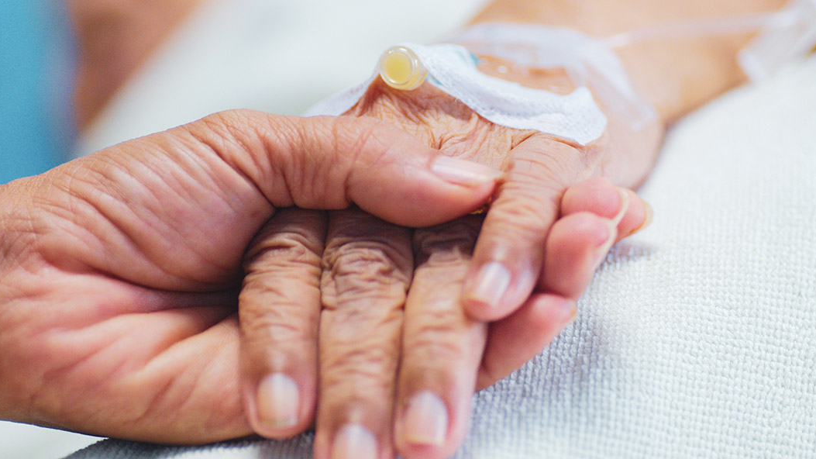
Q: In this photo, does point (551, 379) lie less than 42 centimeters from the point the shot was taken from? Answer yes or no.
A: yes
Q: What depth does the camera see the medical tape at (492, 97) at (centimeters)? Round it.
A: approx. 24 centimeters
Q: What is the range offset of point (668, 12) behind point (555, 434) (centimeters)? Round it.
A: approx. 12 centimeters
Q: From the medical tape at (492, 97), how far is point (551, 379) (centimeters)? Round it.
A: approx. 7 centimeters
Q: What's the as-the-crow-flies distance from point (668, 12) to point (266, 400) (centimeters)? Round it.
A: approx. 21 centimeters
